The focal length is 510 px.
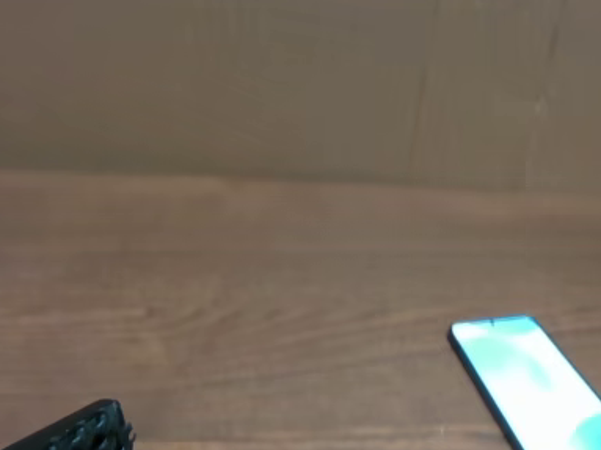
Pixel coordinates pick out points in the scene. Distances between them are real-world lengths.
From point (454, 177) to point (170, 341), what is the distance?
407 millimetres

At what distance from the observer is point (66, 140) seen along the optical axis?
608 millimetres

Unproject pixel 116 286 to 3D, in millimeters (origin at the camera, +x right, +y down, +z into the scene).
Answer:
(-143, 49, 426)

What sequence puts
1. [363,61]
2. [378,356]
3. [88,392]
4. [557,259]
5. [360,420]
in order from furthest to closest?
[363,61] → [557,259] → [378,356] → [88,392] → [360,420]

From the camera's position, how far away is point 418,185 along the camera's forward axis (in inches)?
24.63

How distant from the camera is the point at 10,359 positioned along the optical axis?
353 mm

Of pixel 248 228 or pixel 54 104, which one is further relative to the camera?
pixel 54 104

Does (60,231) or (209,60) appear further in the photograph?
(209,60)

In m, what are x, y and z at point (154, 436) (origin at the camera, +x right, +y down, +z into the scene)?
(-0.082, 0.121, 0.298)

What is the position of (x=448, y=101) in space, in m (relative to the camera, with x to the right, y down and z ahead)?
(0.171, -0.144, 0.579)

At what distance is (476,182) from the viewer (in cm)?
62.7

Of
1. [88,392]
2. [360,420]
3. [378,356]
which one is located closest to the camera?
[360,420]

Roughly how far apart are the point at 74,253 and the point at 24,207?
0.109 m

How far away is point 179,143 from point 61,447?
0.553m

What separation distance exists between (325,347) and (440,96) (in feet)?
1.145

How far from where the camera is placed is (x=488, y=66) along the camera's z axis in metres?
0.559

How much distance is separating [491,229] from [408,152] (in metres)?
0.143

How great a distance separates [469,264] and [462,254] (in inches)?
0.65

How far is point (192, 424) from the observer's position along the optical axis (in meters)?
0.306

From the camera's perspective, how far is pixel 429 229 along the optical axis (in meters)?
0.524

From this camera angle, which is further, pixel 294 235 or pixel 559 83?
pixel 559 83

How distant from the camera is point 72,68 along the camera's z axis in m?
0.571

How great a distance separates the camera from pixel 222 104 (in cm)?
58.6
